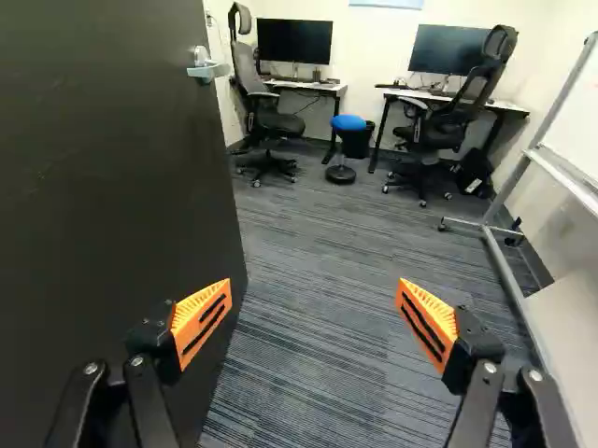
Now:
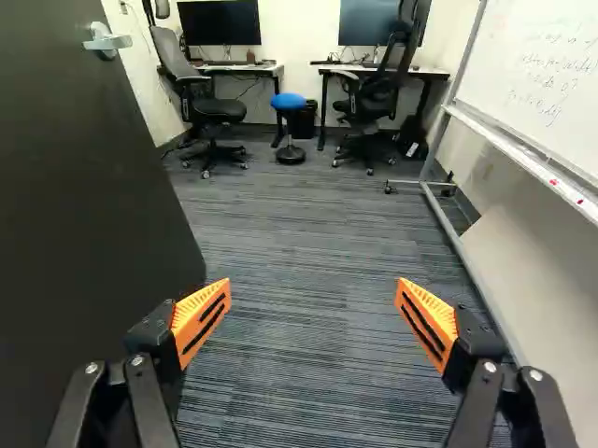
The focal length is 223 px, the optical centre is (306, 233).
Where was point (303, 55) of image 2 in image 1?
[369, 78]
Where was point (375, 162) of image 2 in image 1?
[429, 194]
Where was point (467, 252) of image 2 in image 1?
[532, 317]
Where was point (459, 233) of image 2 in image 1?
[524, 294]
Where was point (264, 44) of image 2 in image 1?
[332, 64]
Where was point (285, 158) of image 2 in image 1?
[335, 177]
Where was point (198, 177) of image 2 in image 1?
[248, 185]
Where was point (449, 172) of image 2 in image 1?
[517, 218]
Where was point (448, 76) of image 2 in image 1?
[528, 114]
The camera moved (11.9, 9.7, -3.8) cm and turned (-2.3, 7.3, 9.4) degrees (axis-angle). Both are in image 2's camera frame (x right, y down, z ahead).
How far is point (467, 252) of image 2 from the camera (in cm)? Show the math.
In image 1: (532, 317)
Lens distortion: too large to triangulate
Depth ≈ 130.6 cm
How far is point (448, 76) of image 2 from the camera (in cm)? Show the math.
In image 1: (528, 114)
Lens distortion: too large to triangulate
Depth ≈ 206.7 cm
